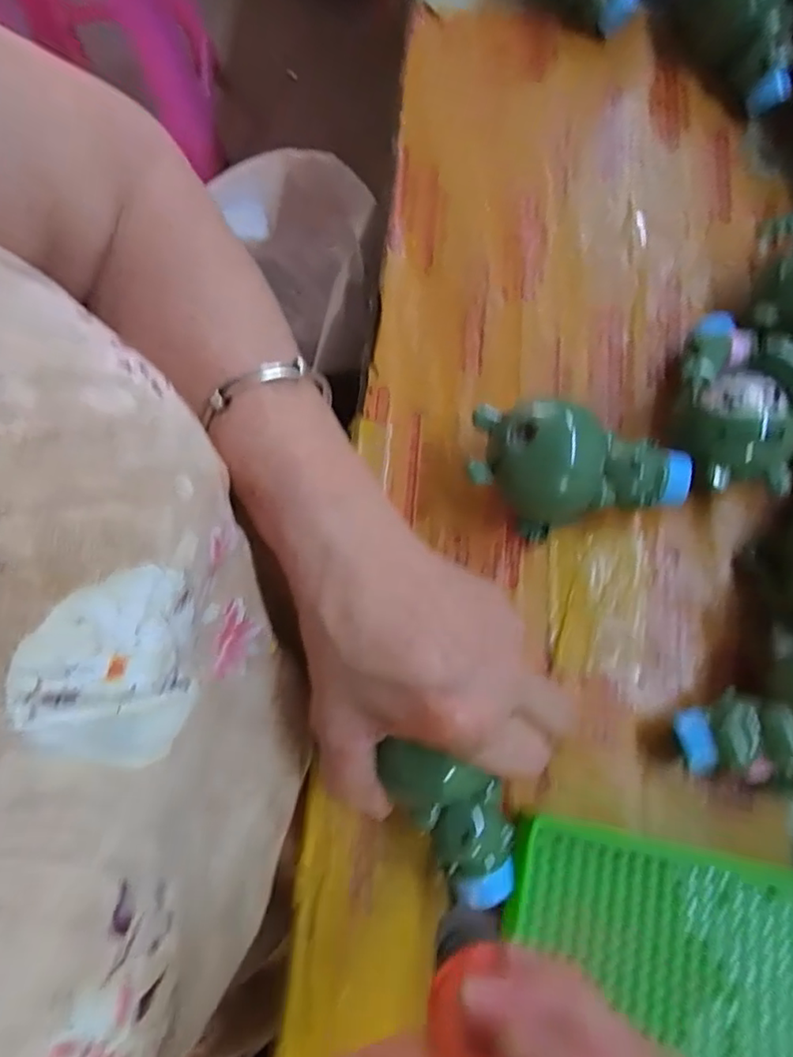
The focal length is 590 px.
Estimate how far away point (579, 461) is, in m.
0.271
